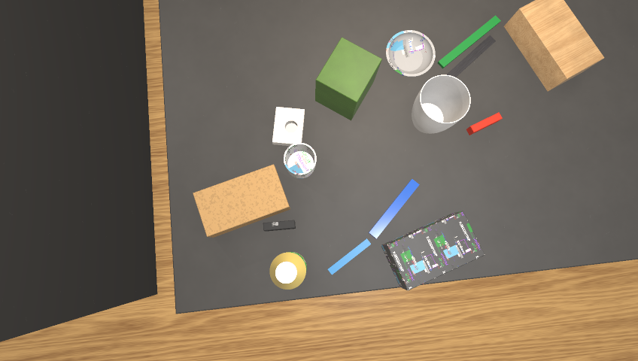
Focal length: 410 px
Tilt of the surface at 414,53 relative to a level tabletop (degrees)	0
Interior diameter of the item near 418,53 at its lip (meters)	0.082
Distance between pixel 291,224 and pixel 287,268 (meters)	0.131
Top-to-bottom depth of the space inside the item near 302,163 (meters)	0.046
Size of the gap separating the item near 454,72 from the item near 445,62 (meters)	0.007
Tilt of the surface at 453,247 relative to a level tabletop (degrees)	0
